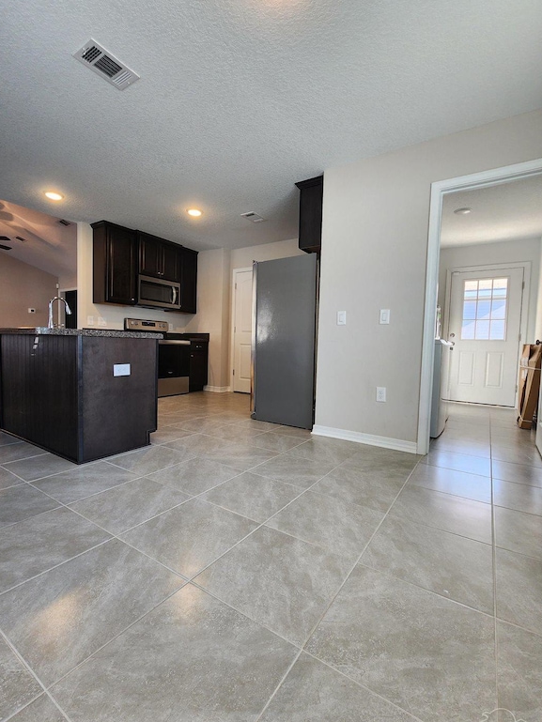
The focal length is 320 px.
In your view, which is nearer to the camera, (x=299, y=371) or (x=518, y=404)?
(x=299, y=371)

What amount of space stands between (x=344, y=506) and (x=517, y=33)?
2.46m

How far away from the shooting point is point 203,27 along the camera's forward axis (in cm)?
161

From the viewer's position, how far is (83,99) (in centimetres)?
210

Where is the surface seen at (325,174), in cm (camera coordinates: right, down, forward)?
(48, -164, 286)

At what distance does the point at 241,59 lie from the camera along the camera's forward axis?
1.78 meters

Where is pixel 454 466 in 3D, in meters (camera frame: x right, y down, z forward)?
(1.26, 0.73, 2.22)

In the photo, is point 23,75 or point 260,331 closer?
point 23,75

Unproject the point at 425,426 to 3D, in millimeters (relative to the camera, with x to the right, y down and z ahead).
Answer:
(1163, 498, 2431)

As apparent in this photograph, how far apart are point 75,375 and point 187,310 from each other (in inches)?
144

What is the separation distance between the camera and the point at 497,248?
15.7ft

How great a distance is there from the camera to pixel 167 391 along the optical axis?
485 cm

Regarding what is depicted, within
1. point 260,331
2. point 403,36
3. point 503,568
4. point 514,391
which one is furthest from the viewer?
point 514,391

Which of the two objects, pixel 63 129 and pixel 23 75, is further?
pixel 63 129

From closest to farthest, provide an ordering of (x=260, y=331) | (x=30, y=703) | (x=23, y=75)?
(x=30, y=703) < (x=23, y=75) < (x=260, y=331)

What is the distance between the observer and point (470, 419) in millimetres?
3823

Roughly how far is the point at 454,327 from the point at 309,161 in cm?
363

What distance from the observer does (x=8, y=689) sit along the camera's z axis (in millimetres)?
710

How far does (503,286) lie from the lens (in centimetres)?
473

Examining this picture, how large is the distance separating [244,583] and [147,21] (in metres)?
2.50

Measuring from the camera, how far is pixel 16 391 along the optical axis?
8.54ft

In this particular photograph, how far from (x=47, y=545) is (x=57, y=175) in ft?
10.9

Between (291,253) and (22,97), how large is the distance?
137 inches
